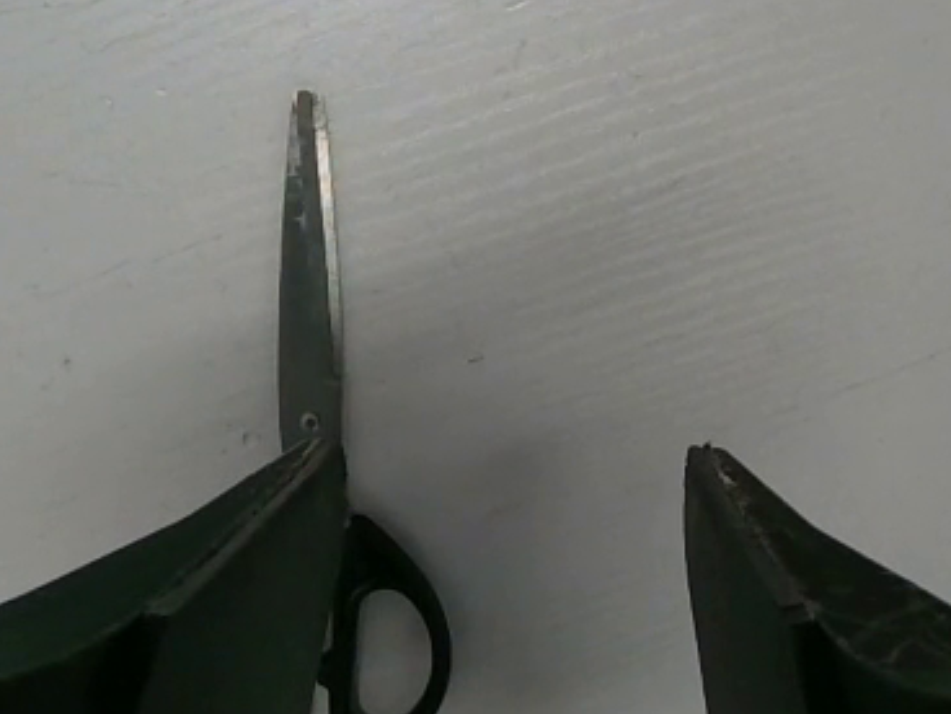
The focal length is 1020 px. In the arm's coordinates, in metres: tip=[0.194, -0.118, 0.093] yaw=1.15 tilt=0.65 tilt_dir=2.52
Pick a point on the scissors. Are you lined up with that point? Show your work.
Scissors: pixel (373, 567)
Where the gripper would land if it went straight down: (469, 332)
Error right in the image ≈ -0.023 m
Error up in the image ≈ -0.055 m
Image right, in the arm's axes = (cos(yaw), sin(yaw)) = (cos(1.15), sin(1.15)) = (0.408, 0.913)
Image up, in the arm's axes = (-sin(yaw), cos(yaw)) = (-0.913, 0.408)
Move = error right × image right + error up × image up = -0.023 × (0.408, 0.913) + (-0.055) × (-0.913, 0.408) = (0.041, -0.043) m
Target = tip + move = (0.194, -0.118) + (0.041, -0.043) = (0.235, -0.161) m
Distance to move = √(0.041² + (-0.043)²) = 0.059 m
Lined up (within 0.02 m)? 0.059 ≥ 0.02, so no
